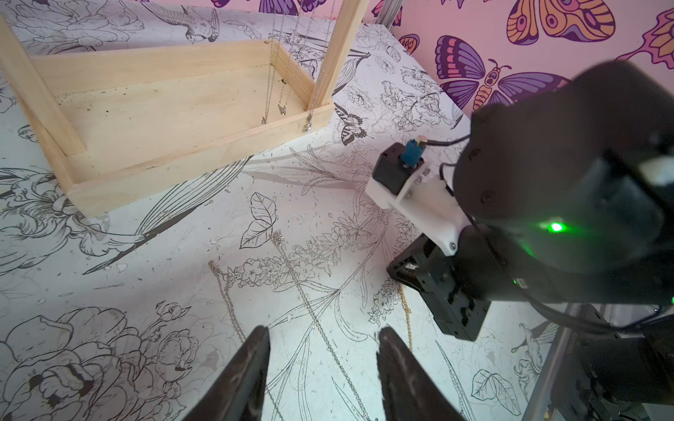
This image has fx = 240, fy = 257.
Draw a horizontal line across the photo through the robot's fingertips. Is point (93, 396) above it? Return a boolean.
False

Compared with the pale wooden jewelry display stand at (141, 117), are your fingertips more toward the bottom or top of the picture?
Bottom

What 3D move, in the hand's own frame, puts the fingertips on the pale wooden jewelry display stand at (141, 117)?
Left by 20.9 cm / up by 5.1 cm / forward by 22.1 cm

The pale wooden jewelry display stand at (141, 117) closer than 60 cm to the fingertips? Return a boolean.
True

